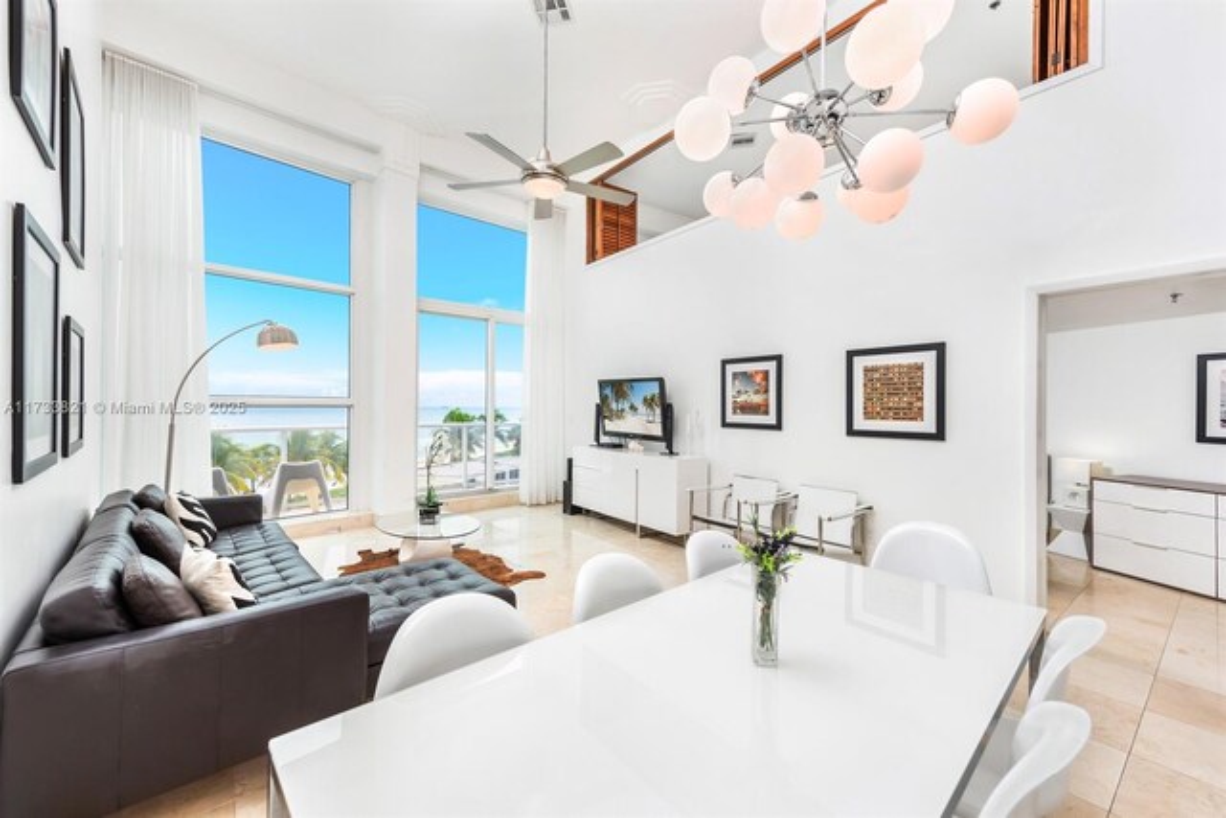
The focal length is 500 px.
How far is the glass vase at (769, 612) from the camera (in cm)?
123.4
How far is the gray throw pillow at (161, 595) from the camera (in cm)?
158.6
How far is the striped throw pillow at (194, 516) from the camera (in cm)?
277.0
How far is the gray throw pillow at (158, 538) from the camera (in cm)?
202.1
